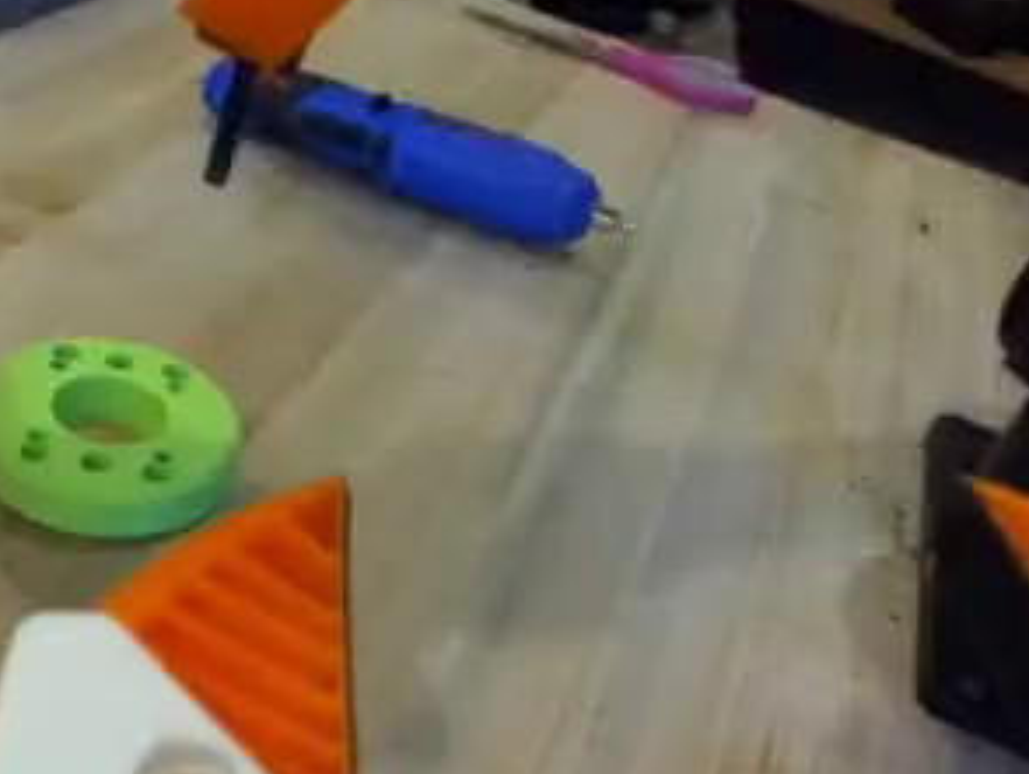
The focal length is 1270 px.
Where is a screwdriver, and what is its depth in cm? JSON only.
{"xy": [491, 180], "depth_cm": 61.3}
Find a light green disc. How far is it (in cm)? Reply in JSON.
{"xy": [103, 429], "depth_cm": 43.8}
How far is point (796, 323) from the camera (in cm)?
63.8
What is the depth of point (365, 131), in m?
0.62
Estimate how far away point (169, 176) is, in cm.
61.0
